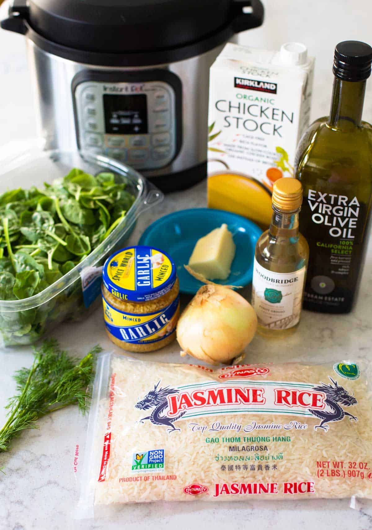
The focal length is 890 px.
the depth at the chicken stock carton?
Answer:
90.9 cm.
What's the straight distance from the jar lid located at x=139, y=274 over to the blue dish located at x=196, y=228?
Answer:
18.1 cm.
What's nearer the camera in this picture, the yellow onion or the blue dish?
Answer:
The yellow onion.
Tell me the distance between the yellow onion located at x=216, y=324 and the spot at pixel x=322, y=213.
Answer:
14.7 cm.
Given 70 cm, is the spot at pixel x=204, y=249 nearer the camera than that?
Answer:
No.
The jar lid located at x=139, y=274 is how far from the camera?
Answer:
84.7 cm.
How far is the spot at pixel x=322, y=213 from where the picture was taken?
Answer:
84.9 cm.
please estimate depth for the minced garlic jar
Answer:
83.0 cm.
